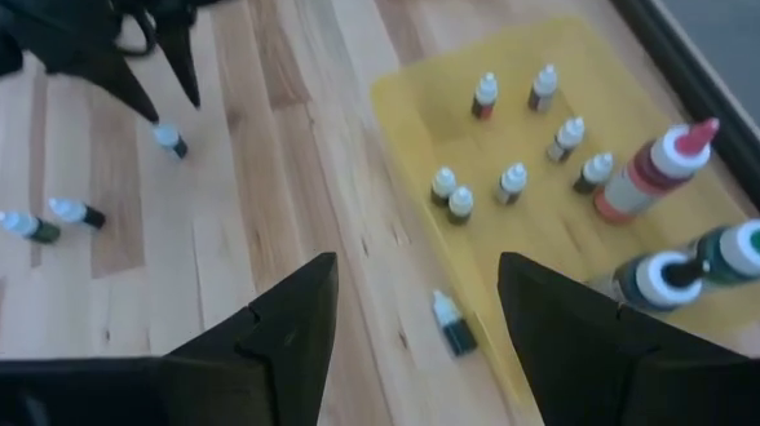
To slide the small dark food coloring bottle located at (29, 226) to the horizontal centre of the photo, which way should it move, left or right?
right

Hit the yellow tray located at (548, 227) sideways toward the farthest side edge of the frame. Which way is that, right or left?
left

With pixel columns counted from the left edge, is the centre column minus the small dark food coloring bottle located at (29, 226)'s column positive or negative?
positive

